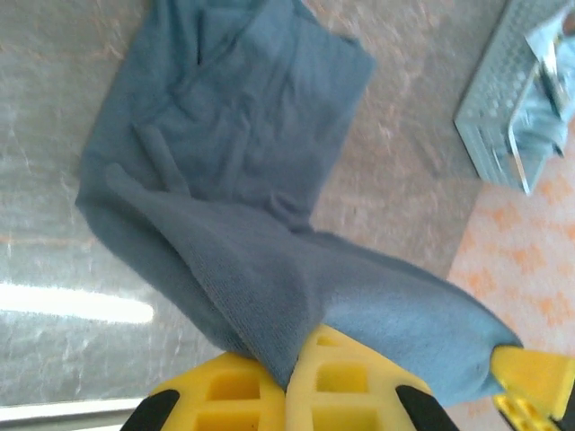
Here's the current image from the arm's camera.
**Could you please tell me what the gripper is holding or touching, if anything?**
The gripper is touching a piece of cloth that looks like a garment.

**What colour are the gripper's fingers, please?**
The gripper's fingers are yellow.

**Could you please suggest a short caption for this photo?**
Gripper handling fabric on a shiny surface

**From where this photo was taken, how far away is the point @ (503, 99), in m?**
0.487

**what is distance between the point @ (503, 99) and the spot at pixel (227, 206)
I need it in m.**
0.439

